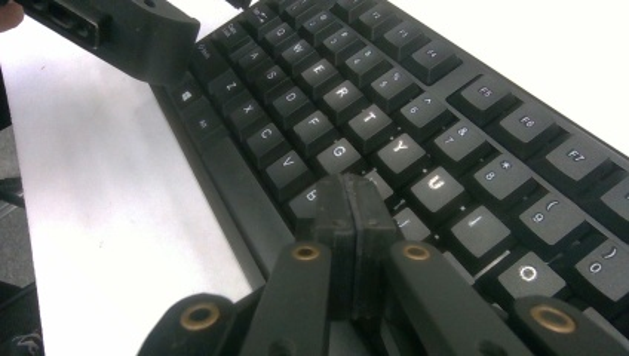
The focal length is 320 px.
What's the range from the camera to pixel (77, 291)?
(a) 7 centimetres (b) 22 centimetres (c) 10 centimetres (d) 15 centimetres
d

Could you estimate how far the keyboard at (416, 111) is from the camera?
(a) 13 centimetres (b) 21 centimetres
a

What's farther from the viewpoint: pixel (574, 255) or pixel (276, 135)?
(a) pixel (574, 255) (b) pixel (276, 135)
b

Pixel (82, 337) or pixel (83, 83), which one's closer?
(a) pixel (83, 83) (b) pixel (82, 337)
b

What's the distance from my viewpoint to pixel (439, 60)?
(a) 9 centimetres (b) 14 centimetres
b

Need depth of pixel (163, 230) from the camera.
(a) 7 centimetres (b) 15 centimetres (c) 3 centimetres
b

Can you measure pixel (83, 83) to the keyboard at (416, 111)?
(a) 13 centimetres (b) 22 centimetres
b

